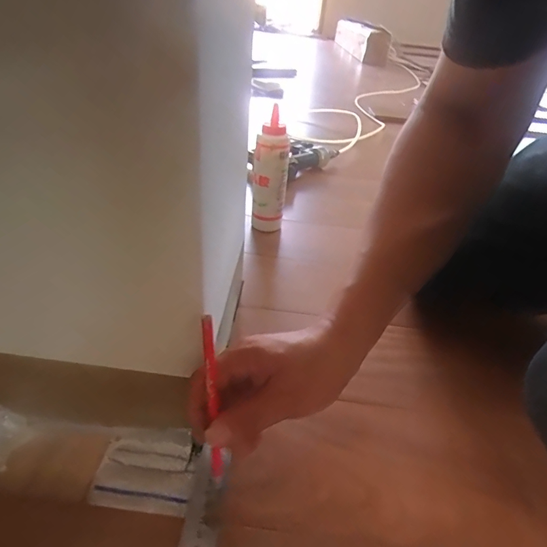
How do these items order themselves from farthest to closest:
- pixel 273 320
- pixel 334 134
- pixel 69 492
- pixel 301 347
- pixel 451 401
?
pixel 334 134 → pixel 273 320 → pixel 451 401 → pixel 69 492 → pixel 301 347

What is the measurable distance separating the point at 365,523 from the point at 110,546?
202 mm

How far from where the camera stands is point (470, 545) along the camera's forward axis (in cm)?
32.2

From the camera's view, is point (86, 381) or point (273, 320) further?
point (273, 320)

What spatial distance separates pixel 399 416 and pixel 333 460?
0.09m

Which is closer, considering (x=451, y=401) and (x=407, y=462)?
(x=407, y=462)

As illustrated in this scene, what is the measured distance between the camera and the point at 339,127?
1255mm

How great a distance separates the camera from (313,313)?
0.54 meters

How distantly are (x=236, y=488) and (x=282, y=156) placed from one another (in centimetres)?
49.2

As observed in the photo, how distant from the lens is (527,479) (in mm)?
378

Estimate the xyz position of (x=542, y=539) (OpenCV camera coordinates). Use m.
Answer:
(0.226, 0.223, 0.330)

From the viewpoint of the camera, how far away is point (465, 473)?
37.3 centimetres

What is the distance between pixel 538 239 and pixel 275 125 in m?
0.41

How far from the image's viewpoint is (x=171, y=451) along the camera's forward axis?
1.264 ft

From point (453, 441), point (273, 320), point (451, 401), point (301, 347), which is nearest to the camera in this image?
point (301, 347)

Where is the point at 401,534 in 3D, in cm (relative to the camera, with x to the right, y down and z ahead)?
(10.5, 21.4, 32.2)

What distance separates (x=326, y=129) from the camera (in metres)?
1.25

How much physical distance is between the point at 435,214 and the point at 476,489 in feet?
0.83

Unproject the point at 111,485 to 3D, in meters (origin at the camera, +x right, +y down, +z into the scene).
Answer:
(-0.149, 0.195, 0.363)

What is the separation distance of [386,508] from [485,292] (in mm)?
319

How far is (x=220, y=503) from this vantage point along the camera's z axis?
324 millimetres

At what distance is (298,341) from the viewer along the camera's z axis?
0.975 feet

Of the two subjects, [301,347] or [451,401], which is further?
[451,401]
